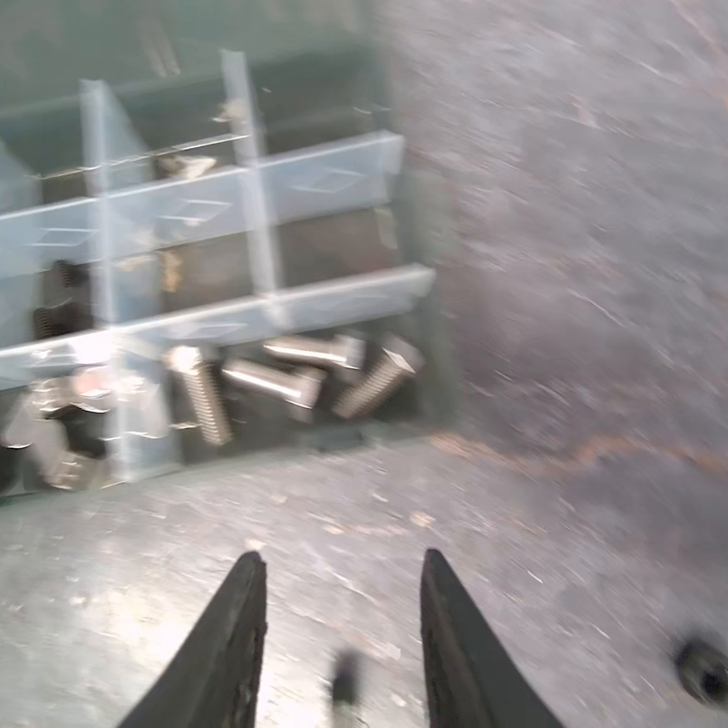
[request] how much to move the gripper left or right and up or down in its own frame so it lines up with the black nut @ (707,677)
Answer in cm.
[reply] Move the gripper 16.8 cm right and 12.2 cm down.
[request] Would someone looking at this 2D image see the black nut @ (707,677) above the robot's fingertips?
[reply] No.
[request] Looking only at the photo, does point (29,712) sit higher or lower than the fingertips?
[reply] In the photo, point (29,712) appears lower than the fingertips.
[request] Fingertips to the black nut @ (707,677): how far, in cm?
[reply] Distance is 21.1 cm.
